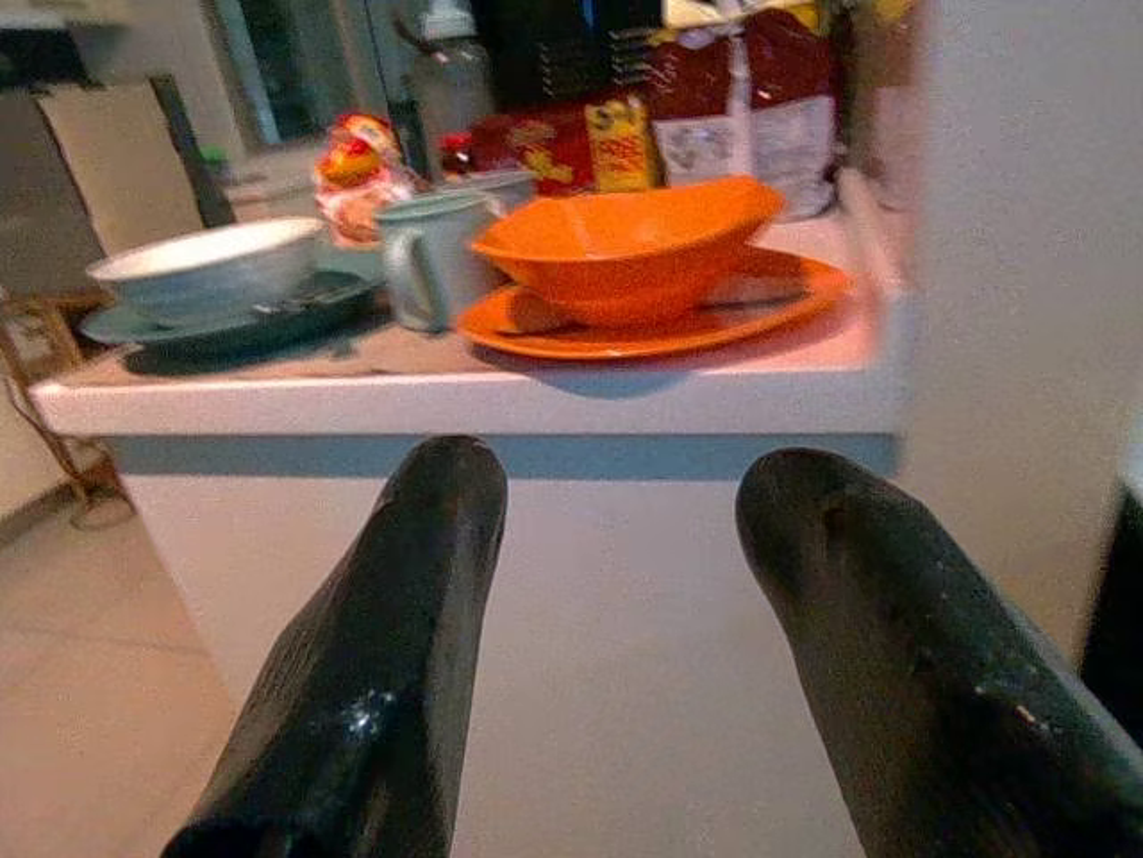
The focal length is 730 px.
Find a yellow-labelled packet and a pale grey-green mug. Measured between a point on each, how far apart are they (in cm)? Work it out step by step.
Yellow-labelled packet: pixel (617, 145), depth: about 65.0 cm
Pale grey-green mug: pixel (431, 260), depth: about 45.4 cm
Gap across the image: about 19.4 cm
Depth gap = 65.0 - 45.4 = 19.6 cm
Total distance = sqrt(gap across the image^2 + depth gap^2) = sqrt(19.4^2 + 19.6^2) = 27.6 cm
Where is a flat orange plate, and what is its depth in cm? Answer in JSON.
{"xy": [652, 322], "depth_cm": 40.1}
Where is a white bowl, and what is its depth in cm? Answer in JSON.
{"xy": [206, 269], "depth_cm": 45.5}
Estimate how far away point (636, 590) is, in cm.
43.3
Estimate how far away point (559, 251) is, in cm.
47.9
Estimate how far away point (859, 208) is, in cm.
50.6
